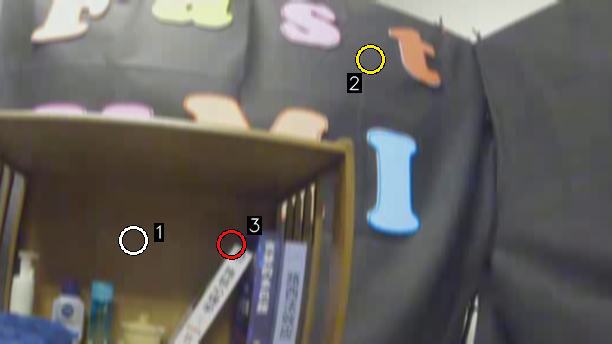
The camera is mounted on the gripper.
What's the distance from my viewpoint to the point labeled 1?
0.683 m.
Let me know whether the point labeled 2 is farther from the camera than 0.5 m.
Yes.
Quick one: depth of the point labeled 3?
0.744 m.
